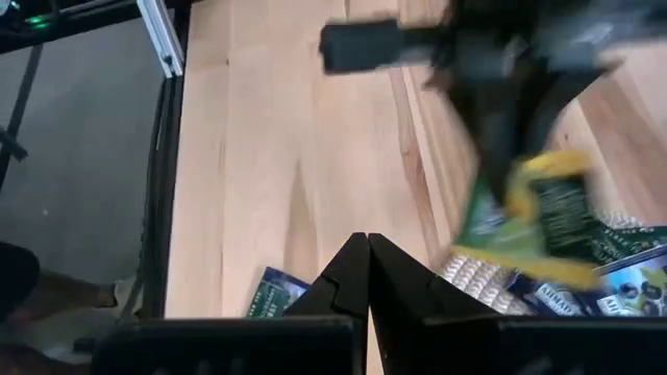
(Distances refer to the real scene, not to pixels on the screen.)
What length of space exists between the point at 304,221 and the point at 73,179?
5.031 feet

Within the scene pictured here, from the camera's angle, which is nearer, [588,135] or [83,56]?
[588,135]

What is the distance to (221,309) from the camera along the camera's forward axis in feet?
0.875

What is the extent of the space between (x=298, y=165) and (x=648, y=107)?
0.925ft

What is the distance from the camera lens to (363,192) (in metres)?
0.279

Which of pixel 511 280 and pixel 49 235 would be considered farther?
pixel 49 235

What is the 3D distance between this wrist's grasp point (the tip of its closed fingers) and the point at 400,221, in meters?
0.160

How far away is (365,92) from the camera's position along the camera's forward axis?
31.3cm

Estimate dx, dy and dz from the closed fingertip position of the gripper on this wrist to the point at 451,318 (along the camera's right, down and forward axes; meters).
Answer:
(0.008, 0.003, -0.053)

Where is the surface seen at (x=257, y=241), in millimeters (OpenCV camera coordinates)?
(-68, 44, 282)

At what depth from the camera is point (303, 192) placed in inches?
11.39

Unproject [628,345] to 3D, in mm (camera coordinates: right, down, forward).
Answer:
(31, 17, 35)

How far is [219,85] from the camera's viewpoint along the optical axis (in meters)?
0.350

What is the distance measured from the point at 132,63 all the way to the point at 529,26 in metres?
0.412

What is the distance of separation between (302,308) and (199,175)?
0.286 m

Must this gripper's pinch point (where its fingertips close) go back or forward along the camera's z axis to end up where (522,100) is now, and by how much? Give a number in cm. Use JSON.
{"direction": "forward", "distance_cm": 5.4}

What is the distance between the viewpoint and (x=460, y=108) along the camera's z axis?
0.595 feet

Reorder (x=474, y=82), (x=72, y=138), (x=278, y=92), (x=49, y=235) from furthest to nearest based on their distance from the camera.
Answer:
(x=72, y=138)
(x=49, y=235)
(x=278, y=92)
(x=474, y=82)

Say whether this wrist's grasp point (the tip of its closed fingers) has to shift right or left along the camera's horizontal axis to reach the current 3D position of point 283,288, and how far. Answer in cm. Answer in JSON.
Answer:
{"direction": "left", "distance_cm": 5.3}

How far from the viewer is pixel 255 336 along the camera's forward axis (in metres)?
0.034

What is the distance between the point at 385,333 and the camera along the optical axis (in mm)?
80

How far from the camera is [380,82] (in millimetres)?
313

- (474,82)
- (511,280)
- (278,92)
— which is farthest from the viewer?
(278,92)

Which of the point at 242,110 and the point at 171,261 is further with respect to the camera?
the point at 242,110

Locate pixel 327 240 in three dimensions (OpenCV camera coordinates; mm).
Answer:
(-9, 41, 271)

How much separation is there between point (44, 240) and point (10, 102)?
81.8 centimetres

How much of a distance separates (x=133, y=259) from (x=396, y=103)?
27.2 cm
